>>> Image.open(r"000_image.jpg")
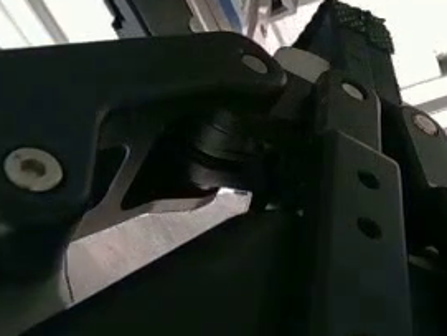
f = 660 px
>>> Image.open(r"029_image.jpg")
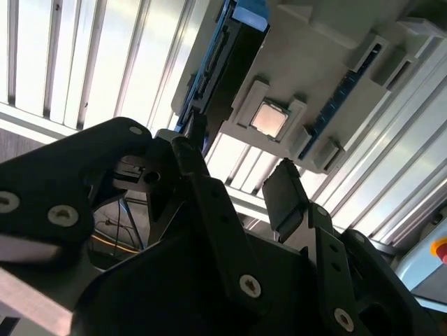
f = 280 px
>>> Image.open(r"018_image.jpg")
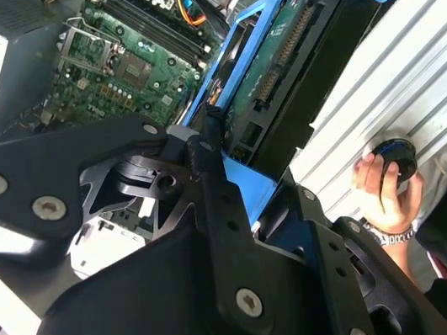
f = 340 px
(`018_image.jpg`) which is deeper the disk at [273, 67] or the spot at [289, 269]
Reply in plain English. The disk at [273, 67] is further.
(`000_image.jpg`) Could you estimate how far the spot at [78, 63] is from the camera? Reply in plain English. Its depth is about 9.4 cm.
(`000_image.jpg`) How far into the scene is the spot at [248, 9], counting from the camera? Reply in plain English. Its depth is about 24.7 cm.
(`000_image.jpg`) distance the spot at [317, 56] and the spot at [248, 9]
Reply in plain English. Roughly 11.8 cm in a straight line.
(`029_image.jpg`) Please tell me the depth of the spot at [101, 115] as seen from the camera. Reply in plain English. 33.2 cm or so.
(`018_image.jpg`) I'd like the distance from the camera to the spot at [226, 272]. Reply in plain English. That's 6.8 cm.
